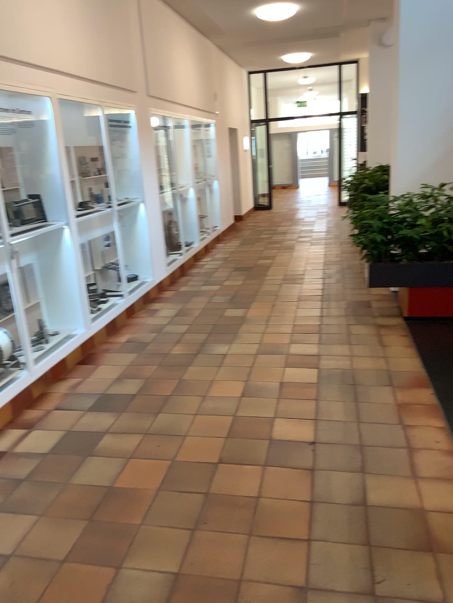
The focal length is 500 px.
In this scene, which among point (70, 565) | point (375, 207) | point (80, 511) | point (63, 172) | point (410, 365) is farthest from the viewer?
point (375, 207)

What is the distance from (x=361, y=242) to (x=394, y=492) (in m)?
2.80

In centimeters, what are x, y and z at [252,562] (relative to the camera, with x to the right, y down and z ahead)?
(11, 109, 204)

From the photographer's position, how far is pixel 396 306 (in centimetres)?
491

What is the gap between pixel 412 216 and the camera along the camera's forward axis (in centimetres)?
442

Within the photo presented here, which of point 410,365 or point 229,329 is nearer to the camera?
point 410,365

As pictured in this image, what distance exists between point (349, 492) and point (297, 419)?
72cm

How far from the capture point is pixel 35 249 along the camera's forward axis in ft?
14.2

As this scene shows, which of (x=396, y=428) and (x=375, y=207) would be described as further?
(x=375, y=207)

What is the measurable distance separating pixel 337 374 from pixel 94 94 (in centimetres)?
319

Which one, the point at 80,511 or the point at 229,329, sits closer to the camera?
the point at 80,511

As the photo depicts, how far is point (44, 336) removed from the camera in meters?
4.14

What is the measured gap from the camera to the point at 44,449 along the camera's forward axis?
2.94 m

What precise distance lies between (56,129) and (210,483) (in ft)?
9.96

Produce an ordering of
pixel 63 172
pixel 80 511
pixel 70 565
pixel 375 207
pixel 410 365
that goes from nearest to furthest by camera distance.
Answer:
1. pixel 70 565
2. pixel 80 511
3. pixel 410 365
4. pixel 63 172
5. pixel 375 207

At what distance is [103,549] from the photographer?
7.11 feet

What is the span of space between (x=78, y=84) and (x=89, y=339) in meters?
2.21

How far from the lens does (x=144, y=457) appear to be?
2.81 meters

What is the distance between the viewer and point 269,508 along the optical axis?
233cm

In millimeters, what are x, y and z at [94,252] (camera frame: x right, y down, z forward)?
(-1264, -414, 4840)

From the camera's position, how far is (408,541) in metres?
2.09

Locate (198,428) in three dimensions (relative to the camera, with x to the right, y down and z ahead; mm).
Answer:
(-167, 818, 3062)

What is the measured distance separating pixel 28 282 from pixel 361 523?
10.3 ft
